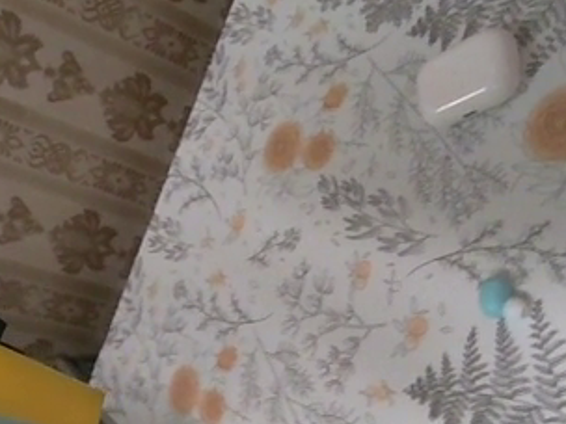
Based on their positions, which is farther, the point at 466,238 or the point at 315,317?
the point at 315,317

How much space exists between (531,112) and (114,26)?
41.8 centimetres

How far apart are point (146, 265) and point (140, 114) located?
0.161 meters

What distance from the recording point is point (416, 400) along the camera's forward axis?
0.405m

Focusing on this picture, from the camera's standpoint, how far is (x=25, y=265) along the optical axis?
0.687m

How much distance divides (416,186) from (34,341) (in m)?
0.443

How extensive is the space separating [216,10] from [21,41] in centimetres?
20.1

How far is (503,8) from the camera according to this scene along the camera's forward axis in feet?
1.467

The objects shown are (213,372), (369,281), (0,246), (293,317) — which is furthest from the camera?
(0,246)

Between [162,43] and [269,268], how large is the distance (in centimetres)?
29.9

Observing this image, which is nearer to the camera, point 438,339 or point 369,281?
point 438,339

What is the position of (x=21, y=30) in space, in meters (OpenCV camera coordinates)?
(-0.230, -0.159, 0.639)

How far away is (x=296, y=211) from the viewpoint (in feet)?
1.722

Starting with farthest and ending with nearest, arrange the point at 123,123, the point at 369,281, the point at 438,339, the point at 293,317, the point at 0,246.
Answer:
the point at 123,123 → the point at 0,246 → the point at 293,317 → the point at 369,281 → the point at 438,339

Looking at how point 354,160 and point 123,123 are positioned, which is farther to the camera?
point 123,123

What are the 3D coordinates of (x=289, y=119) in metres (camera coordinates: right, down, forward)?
(0.003, -0.068, 0.561)

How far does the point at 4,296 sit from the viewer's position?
2.235 feet

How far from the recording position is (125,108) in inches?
28.09

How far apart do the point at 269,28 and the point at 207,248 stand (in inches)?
7.33

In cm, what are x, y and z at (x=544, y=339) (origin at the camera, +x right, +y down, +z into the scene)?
(12.7, 6.3, 36.4)

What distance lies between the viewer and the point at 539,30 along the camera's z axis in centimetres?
42.4

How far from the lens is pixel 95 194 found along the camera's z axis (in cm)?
71.5

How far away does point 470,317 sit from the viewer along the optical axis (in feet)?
1.304
